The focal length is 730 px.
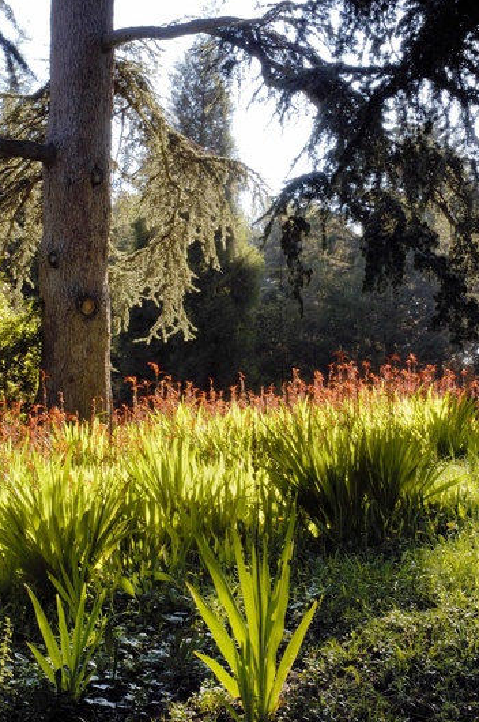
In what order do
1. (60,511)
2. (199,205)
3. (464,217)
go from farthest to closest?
(199,205)
(464,217)
(60,511)

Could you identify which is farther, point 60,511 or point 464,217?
point 464,217

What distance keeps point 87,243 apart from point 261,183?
11.3 ft

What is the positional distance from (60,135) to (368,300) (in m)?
19.6

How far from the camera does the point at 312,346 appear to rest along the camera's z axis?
26.0m

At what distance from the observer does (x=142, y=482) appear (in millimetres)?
4216

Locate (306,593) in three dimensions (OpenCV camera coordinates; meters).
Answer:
(0.32, 1.11, 3.45)

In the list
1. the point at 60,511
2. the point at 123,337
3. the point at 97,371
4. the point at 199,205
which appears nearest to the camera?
the point at 60,511

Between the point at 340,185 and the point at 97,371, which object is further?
the point at 97,371

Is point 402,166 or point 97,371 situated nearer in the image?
point 402,166

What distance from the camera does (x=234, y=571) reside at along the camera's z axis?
3753 mm

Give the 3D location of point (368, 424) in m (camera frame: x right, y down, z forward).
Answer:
(0.98, 0.48, 5.55)

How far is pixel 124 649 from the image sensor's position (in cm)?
308

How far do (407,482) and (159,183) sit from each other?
300 inches

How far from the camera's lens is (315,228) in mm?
24703

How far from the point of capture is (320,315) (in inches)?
1054

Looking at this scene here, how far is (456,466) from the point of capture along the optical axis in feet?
18.7

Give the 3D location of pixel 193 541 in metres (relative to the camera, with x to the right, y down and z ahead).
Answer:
(-0.26, 1.02, 4.09)

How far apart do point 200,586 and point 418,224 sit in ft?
7.29

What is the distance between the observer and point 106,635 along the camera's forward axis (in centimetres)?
284

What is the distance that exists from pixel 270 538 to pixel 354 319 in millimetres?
22953

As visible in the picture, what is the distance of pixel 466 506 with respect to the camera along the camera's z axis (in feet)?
14.7

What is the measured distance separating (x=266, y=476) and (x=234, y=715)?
2.71 meters
